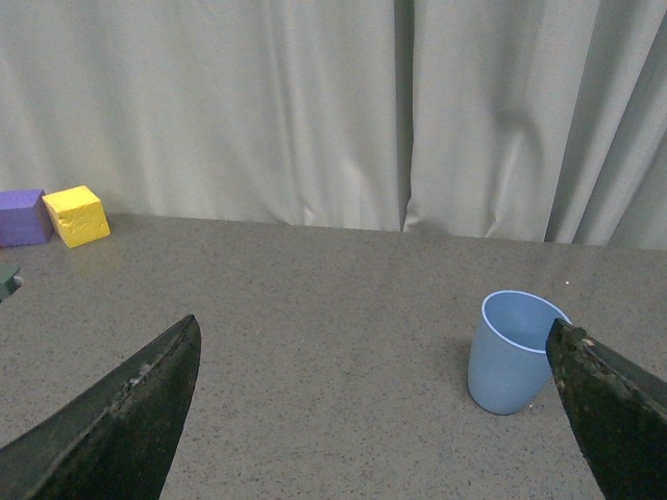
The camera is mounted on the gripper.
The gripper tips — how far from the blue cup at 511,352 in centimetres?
approximately 27.6 cm
